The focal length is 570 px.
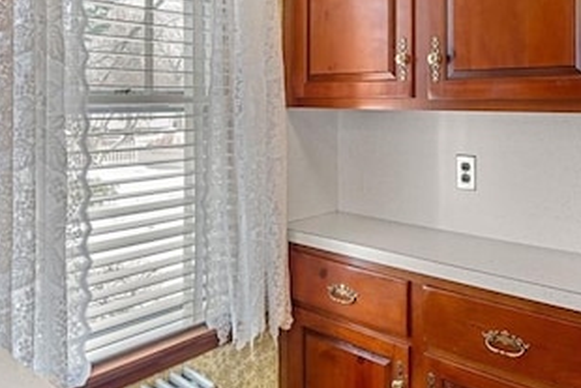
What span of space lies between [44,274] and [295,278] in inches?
37.5

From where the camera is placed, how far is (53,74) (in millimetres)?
1449

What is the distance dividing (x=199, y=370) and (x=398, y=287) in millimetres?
737

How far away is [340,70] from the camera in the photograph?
199 cm

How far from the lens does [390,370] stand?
6.34ft

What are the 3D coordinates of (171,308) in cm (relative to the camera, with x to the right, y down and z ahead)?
(-38, 36, 193)

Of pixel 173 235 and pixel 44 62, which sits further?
pixel 173 235

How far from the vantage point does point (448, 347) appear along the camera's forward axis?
1.75 metres

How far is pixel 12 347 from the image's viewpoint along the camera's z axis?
58.1 inches

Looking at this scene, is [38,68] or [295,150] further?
[295,150]

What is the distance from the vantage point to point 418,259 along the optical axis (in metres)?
1.78

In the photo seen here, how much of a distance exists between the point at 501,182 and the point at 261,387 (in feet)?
3.87

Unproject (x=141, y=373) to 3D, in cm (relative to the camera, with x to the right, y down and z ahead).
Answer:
(-45, 53, 183)

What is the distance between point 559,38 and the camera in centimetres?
143

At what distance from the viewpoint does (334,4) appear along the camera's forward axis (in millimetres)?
1975

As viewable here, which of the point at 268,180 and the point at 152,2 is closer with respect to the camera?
the point at 152,2

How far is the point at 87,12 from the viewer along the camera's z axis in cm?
155

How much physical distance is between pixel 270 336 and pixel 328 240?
485mm

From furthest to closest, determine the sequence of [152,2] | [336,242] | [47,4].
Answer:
1. [336,242]
2. [152,2]
3. [47,4]

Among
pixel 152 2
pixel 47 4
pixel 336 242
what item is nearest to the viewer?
pixel 47 4

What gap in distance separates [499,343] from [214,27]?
1.30m

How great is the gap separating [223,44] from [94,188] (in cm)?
62

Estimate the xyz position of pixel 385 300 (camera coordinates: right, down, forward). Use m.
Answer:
(0.31, 0.34, 1.90)
